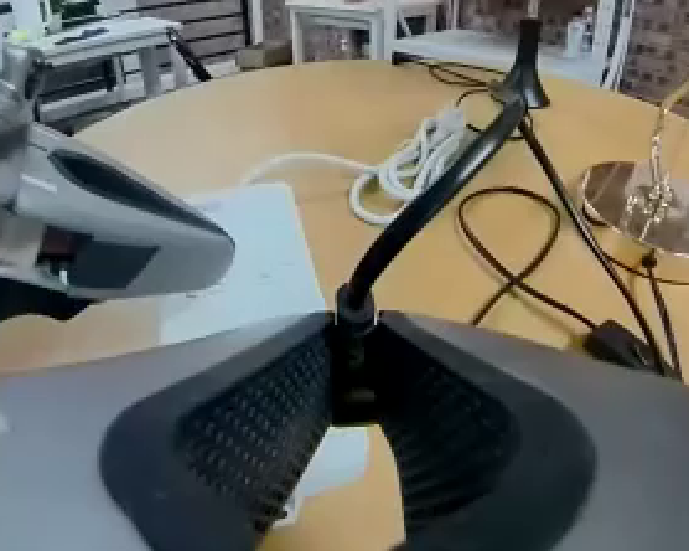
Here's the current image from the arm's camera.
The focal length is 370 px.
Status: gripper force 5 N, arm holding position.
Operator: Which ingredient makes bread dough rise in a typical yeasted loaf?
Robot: Yeast
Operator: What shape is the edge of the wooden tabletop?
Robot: The tabletop has a curved, rounded edge.
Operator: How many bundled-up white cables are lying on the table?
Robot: There is one bundled white cable.
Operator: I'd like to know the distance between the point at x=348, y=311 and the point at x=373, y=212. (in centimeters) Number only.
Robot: 21.6
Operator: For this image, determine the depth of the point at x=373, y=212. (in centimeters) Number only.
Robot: 31.7
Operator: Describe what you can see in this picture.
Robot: A gripper with dark ridged pads is holding the end of a black cable over a light wooden table. Other cords, a bundled white cable and a shiny lamp-like base are on the table, and another grey robotic part is at the left. White tables and a brick-patterned wall are in the background.
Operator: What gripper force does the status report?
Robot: 5 N
